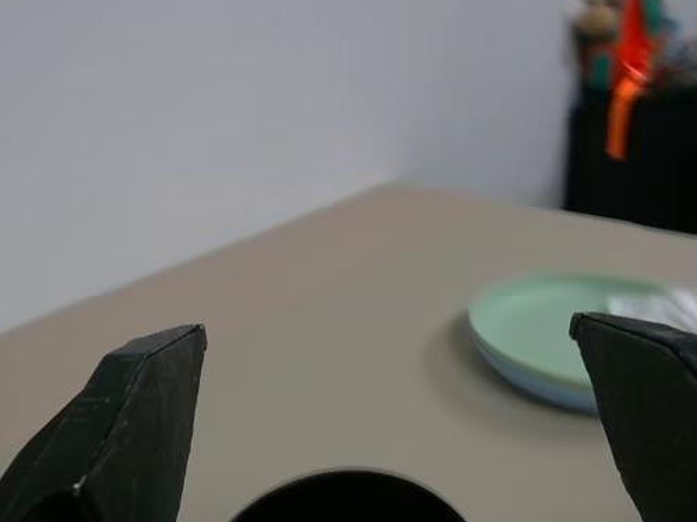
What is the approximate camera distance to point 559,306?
466 mm

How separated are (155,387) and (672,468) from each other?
2.86 inches

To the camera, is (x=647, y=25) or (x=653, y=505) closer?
(x=653, y=505)

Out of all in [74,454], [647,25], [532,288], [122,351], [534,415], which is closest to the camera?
[74,454]

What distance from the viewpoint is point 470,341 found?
1.461 ft

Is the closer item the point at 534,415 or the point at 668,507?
the point at 668,507

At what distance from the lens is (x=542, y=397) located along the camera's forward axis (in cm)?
36.9

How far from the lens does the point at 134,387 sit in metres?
0.071

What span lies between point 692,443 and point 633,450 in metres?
0.015

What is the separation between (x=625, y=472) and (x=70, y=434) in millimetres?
83

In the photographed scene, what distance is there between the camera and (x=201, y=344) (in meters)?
0.103

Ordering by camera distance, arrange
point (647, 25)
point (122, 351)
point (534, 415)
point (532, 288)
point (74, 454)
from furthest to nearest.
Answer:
point (647, 25), point (532, 288), point (534, 415), point (122, 351), point (74, 454)

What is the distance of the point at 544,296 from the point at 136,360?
17.69 inches

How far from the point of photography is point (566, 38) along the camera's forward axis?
109.1 cm

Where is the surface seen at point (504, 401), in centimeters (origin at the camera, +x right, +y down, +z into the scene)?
(10.6, 9.6, 37.5)

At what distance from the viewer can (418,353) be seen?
0.435 metres

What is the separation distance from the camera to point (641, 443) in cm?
8.3

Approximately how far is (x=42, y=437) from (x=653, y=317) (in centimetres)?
46.9

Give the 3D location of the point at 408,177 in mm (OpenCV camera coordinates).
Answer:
(97, -134, 902)

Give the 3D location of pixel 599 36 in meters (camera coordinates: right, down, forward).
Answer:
(0.504, -0.450, 1.122)

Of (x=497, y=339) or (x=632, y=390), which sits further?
(x=497, y=339)

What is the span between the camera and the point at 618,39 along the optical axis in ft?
3.623

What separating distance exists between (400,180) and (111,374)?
0.832 meters
